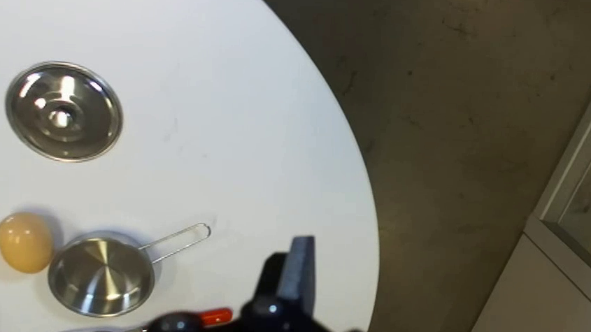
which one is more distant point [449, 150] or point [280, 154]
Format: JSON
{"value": "point [449, 150]"}

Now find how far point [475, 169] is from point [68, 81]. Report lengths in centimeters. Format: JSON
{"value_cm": 103.5}

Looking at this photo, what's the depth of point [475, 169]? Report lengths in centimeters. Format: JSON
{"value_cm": 127.0}

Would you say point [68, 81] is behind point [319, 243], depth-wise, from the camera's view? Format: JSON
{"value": false}

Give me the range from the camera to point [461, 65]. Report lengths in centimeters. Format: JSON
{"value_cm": 117.2}

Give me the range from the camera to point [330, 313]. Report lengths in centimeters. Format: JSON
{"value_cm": 57.6}

